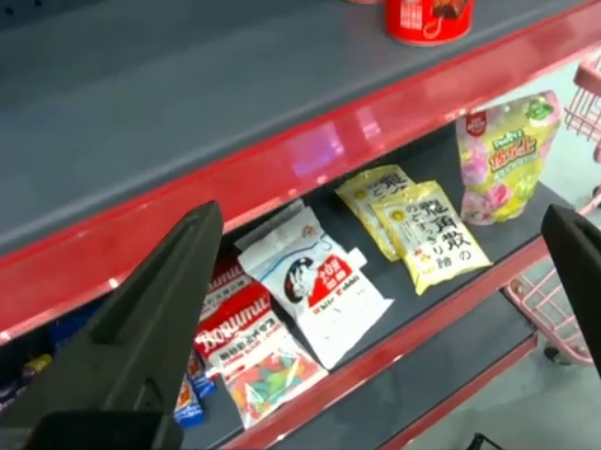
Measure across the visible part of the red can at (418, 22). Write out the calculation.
Physical size ≈ 5.9 cm
Endpoints: (386, 22), (470, 22)
Apparent size = 470 - 386 = 84 px
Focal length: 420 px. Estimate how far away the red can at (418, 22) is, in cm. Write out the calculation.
Distance from the camera = focal length × physical size / apparent size = 420 × 5.9 / 84 = 29.5 cm
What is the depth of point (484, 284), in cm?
67.5
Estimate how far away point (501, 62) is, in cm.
30.8
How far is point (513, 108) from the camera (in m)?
0.61
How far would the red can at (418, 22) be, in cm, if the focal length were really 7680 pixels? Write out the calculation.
Distance from the camera = focal length × physical size / apparent size = 7680 × 5.9 / 84 = 539.4 cm
